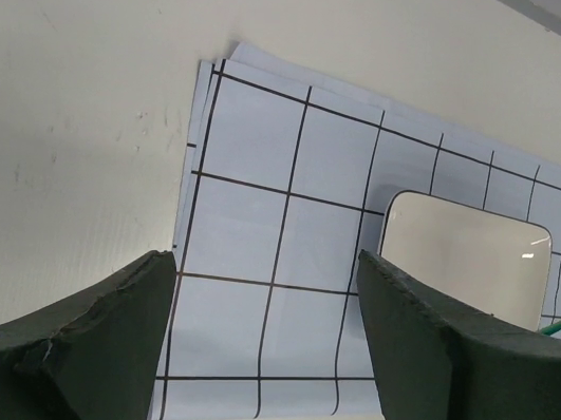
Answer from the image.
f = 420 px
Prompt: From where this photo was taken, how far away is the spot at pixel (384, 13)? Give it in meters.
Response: 0.407 m.

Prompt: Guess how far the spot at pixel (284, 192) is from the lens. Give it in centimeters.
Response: 36.8 cm.

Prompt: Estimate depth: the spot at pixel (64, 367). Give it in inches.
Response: 2.7 in.

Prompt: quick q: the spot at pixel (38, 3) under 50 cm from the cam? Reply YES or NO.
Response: YES.

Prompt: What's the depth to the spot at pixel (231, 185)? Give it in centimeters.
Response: 34.6 cm.

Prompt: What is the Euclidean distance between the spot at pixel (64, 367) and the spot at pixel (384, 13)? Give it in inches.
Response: 16.8 in.

